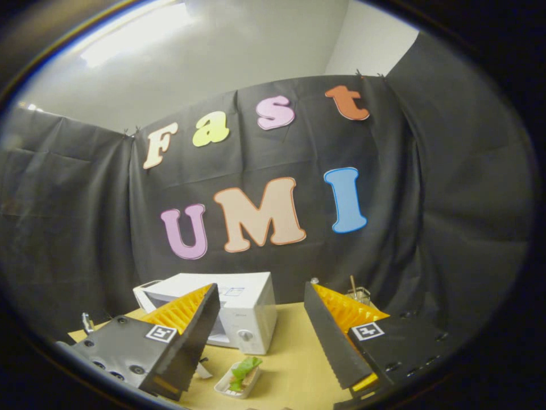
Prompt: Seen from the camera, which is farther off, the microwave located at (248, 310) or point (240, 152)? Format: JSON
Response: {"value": "point (240, 152)"}

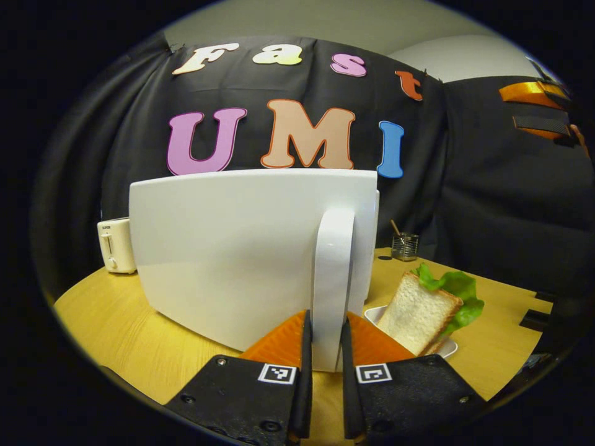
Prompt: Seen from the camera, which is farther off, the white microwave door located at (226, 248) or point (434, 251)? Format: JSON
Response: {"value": "point (434, 251)"}

